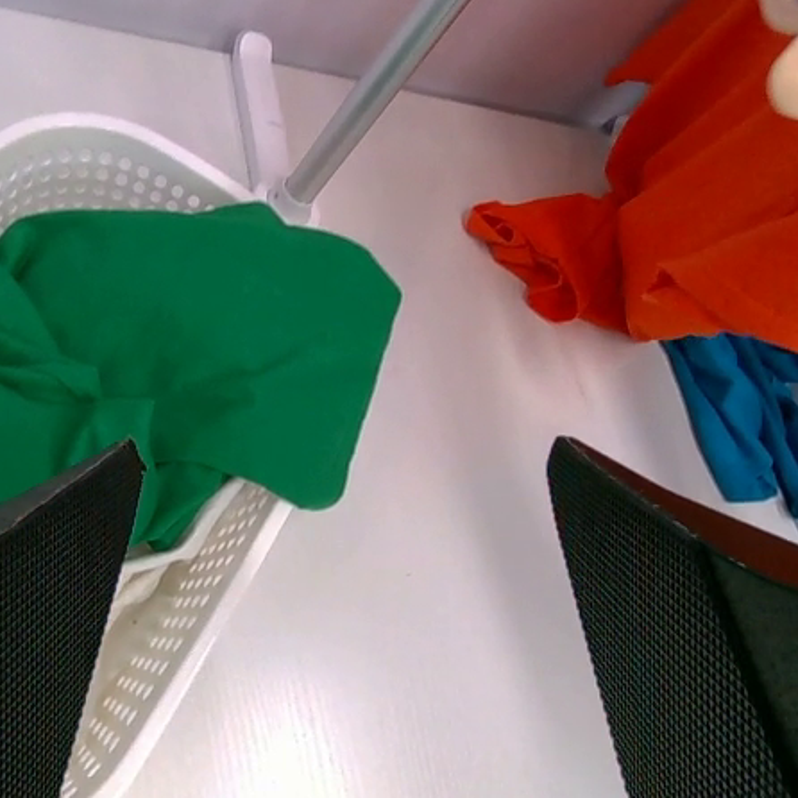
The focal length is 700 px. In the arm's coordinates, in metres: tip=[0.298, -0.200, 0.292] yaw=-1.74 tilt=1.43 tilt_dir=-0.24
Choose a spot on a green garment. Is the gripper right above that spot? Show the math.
Green garment: at (131, 335)
Spot straight below the gripper: (145, 641)
Offset right in the image ~ -0.035 m
Offset up in the image ~ 0.131 m
Image right, in the arm's axes = (cos(yaw), sin(yaw)) = (cos(-1.74), sin(-1.74)) = (-0.168, -0.986)
Image up, in the arm's axes = (-sin(yaw), cos(yaw)) = (0.986, -0.168)
Move = offset right * image right + offset up * image up = -0.035 * (-0.168, -0.986) + 0.131 * (0.986, -0.168) = (0.135, 0.013) m
Goal = tip + move = (0.298, -0.200) + (0.135, 0.013) = (0.433, -0.187) m
Distance to move = sqrt(0.135**2 + 0.013**2) = 0.136 m
Lined up (within 0.02 m)? 0.136 >= 0.02, so no
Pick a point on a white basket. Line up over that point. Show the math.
White basket: at (6, 154)
Spot straight below the gripper: (145, 641)
Offset right in the image ~ -0.115 m
Offset up in the image ~ 0.236 m
Image right, in the arm's axes = (cos(yaw), sin(yaw)) = (cos(-1.74), sin(-1.74)) = (-0.168, -0.986)
Image up, in the arm's axes = (-sin(yaw), cos(yaw)) = (0.986, -0.168)
Move = offset right * image right + offset up * image up = -0.115 * (-0.168, -0.986) + 0.236 * (0.986, -0.168) = (0.252, 0.074) m
Goal = tip + move = (0.298, -0.200) + (0.252, 0.074) = (0.550, -0.126) m
Distance to move = sqrt(0.252**2 + 0.074**2) = 0.263 m
Already lined up (within 0.02 m)? 0.263 >= 0.02, so no
